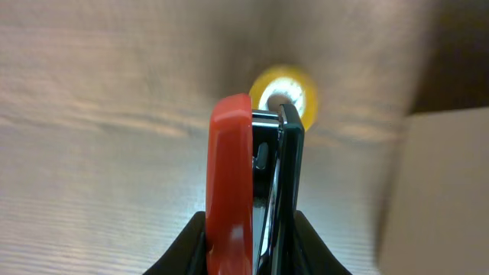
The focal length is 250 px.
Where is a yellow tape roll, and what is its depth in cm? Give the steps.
Pixel: (283, 81)
Edges: (256, 80), (317, 105)
Size in the image = √((317 - 256)² + (105 - 80)²) = 66 px
Real size ≈ 5.4 cm
Distance from the camera = focal length · real size / size in the image = 250 · 5.4 / 66 = 20.5 cm
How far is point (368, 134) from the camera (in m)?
0.20
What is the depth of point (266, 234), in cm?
8.3
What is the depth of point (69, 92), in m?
0.21
